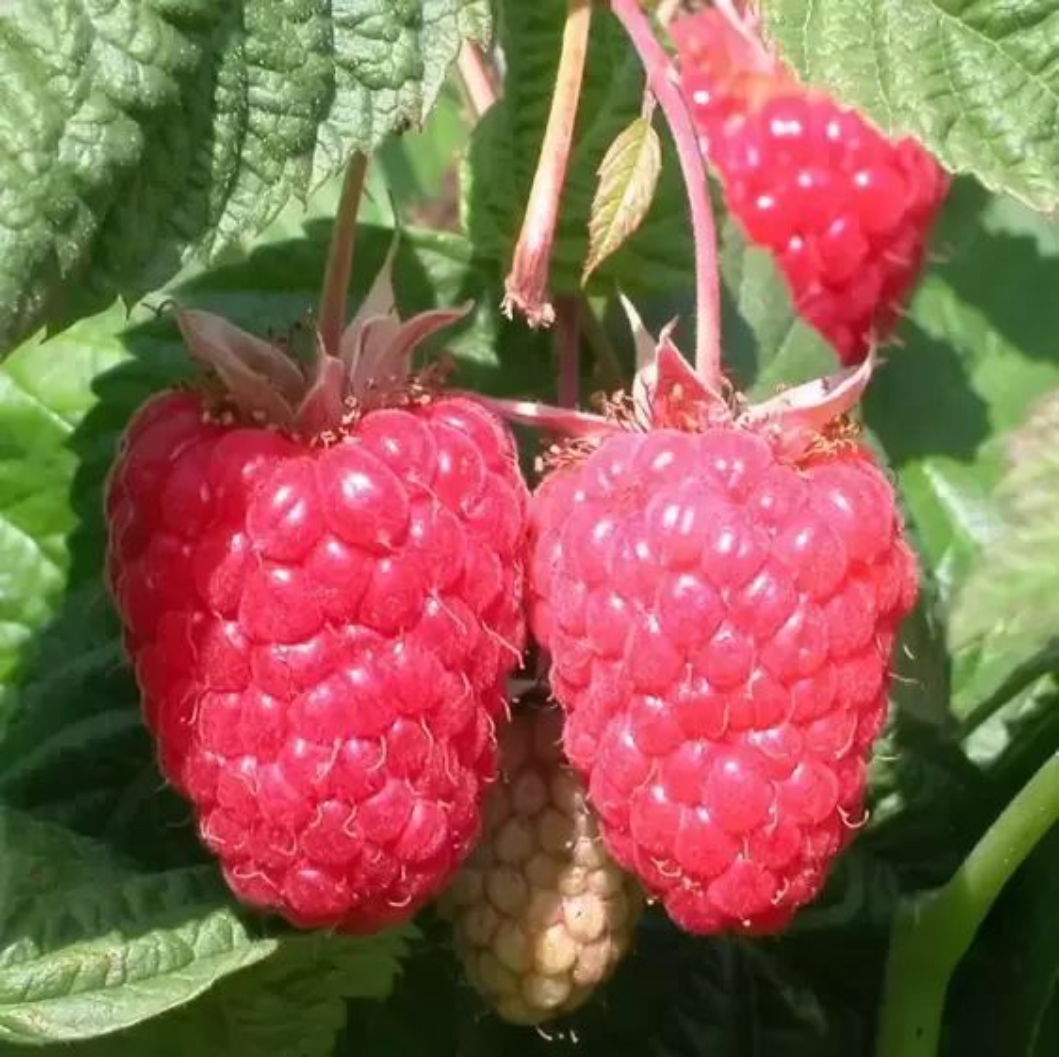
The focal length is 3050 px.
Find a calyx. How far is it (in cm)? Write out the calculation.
Position in the image: (340, 347)
Opposite edges: (223, 400), (472, 302)
Size in the image = sqrt((472 - 223)**2 + (400 - 302)**2) = 268 px
Real size ~ 1.6 cm
Distance = focal length * real size / size in the image = 3050 * 1.6 / 268 = 18.2 cm
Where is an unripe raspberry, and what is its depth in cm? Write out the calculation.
Position in the image: (539, 886)
Opposite edges: (539, 713), (539, 1022)
Size in the image = 1022 - 713 = 309 px
Real size ~ 2.0 cm
Distance = focal length * real size / size in the image = 3050 * 2.0 / 309 = 19.7 cm
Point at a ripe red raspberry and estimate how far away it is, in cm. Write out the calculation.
Position in the image: (321, 615)
Opposite edges: (338, 225), (349, 931)
Size in the image = sqrt((349 - 338)**2 + (931 - 225)**2) = 706 px
Real size ~ 4.2 cm
Distance = focal length * real size / size in the image = 3050 * 4.2 / 706 = 18.1 cm
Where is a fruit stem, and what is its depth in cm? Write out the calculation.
Position in the image: (342, 255)
Opposite edges: (328, 351), (357, 151)
Size in the image = sqrt((357 - 328)**2 + (351 - 151)**2) = 202 px
Real size ~ 1.2 cm
Distance = focal length * real size / size in the image = 3050 * 1.2 / 202 = 18.1 cm
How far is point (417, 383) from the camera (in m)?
0.187
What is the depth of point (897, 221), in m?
0.236
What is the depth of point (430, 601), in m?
0.179
